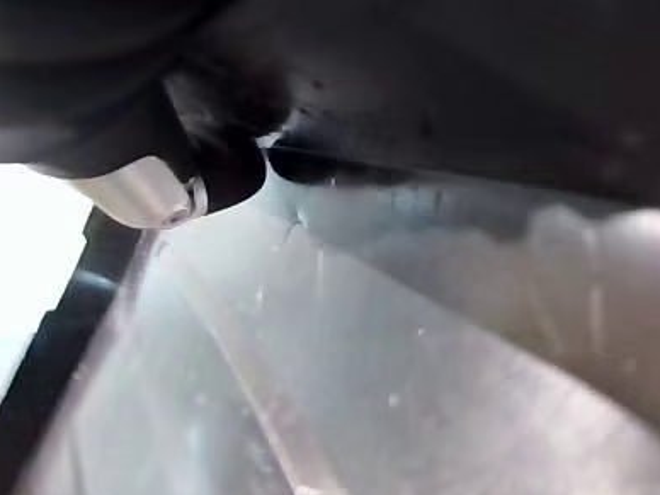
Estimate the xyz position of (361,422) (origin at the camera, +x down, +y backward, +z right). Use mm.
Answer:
(41, -129, 8)

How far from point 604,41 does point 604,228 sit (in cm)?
3.8

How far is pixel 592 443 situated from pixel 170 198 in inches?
3.93

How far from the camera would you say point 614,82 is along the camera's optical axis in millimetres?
80

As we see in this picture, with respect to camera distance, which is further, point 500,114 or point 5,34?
point 500,114

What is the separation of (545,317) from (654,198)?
0.029m

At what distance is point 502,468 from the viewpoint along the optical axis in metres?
0.096

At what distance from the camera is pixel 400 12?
83 millimetres

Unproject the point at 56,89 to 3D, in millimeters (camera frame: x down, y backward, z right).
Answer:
(-25, -87, -43)

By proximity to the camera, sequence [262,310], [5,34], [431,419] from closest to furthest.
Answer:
[5,34] < [431,419] < [262,310]

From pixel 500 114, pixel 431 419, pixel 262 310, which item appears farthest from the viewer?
pixel 262 310

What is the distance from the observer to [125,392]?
203 millimetres

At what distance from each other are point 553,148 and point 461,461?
0.062 meters

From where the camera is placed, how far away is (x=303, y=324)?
0.151 meters

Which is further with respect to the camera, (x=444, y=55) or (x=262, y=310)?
(x=262, y=310)

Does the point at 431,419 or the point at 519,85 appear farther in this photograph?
the point at 431,419

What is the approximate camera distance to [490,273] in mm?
106

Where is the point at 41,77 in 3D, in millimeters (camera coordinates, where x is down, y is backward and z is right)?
(-26, -84, -44)

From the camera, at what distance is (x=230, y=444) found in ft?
0.533

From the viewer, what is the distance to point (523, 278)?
0.336 feet

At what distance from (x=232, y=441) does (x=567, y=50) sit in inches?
5.38

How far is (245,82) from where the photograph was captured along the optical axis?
111mm
